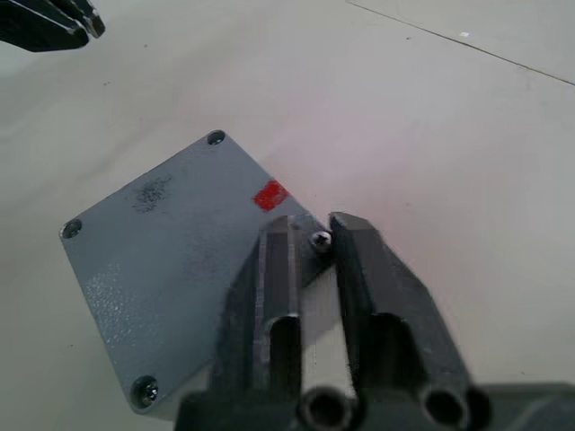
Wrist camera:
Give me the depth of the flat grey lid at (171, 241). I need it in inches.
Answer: Its depth is about 4.4 in.
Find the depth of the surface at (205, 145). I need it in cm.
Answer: Around 13.9 cm.
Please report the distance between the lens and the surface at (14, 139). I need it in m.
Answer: About 0.260 m.
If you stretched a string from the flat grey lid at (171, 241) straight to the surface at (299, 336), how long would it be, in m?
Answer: About 0.062 m apart.
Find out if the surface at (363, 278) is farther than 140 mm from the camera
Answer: no
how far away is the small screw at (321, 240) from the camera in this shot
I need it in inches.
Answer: I'd estimate 4.1 in.
